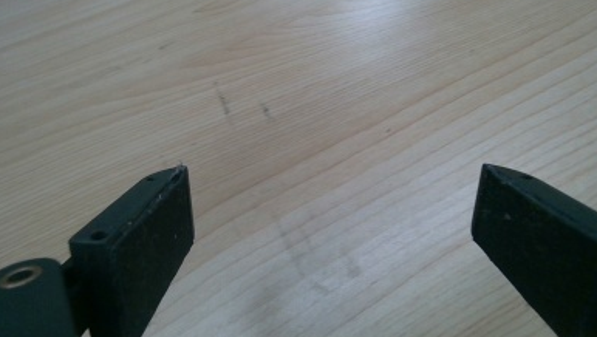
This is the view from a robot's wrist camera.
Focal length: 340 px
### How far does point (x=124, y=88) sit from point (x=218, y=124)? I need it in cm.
7.7

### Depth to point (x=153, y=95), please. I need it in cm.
21.5

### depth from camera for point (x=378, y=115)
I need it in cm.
18.8

